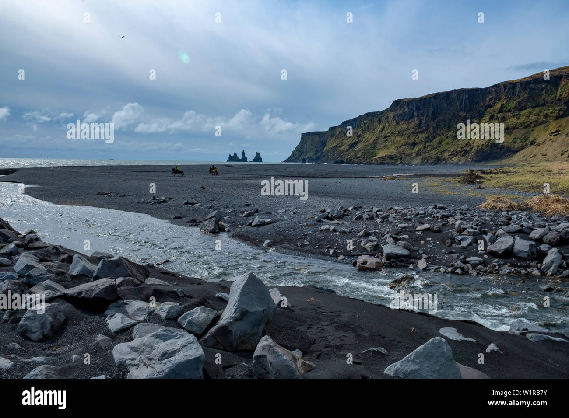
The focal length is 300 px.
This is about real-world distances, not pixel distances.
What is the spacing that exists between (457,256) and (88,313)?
955 cm

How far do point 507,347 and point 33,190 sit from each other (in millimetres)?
36584

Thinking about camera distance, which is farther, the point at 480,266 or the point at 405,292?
the point at 480,266

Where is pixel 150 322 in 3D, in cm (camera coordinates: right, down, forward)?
(-180, 152, 405)

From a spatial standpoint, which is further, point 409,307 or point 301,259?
point 301,259

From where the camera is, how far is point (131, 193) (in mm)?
25906

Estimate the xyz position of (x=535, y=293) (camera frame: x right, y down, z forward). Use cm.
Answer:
(594, 201, 717)

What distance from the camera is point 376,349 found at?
4.03 meters

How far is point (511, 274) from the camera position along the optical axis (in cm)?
831

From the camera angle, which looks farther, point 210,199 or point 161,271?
point 210,199

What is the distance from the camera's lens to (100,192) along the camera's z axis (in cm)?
2595

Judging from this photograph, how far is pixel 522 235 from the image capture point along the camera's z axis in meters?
10.1

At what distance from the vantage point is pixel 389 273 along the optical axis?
8.72m

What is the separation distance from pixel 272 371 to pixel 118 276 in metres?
3.99

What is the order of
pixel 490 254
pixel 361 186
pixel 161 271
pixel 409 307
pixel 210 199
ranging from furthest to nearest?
pixel 361 186, pixel 210 199, pixel 490 254, pixel 161 271, pixel 409 307

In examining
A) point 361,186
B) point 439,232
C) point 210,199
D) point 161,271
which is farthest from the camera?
point 361,186

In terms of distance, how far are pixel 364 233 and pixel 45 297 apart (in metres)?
9.53

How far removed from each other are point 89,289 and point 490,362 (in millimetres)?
5721

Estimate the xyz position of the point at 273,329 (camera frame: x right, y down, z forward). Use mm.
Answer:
(-158, 1700, 4281)

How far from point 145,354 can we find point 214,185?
32905 millimetres

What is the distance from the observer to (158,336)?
10.9 feet

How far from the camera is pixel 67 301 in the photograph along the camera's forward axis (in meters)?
4.32
